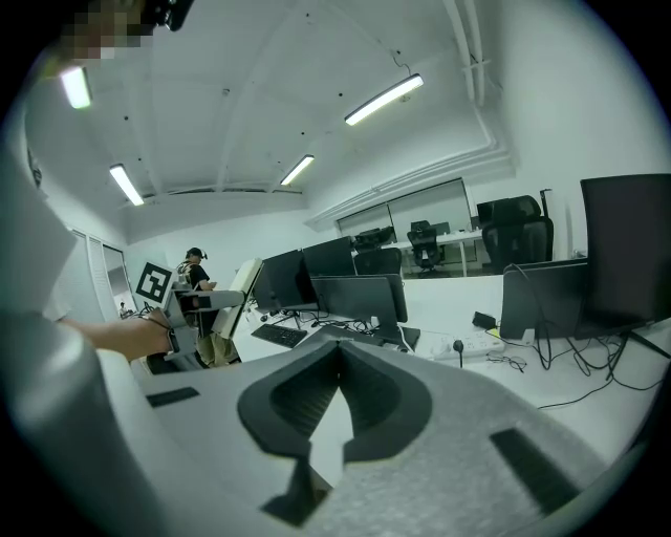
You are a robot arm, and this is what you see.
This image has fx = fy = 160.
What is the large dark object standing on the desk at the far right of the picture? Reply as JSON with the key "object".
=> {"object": "monitor"}
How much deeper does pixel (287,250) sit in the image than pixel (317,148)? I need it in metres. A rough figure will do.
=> The gap is 1.4 m.
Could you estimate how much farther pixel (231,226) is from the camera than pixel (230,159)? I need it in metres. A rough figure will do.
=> Just about 0.9 m.
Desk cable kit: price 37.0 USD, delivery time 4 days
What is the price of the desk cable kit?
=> The desk cable kit costs 37.0 USD.
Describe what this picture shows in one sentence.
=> A wide fisheye view from behind a gripper shows a white office with monitors and cables on desks, black office chairs, and a person in a dark top and cap standing on the left.
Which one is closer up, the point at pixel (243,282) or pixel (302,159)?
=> The point at pixel (243,282), it seems.
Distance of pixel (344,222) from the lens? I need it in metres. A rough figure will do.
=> That's 5.0 m.
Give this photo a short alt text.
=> Gripper view of an office with monitors
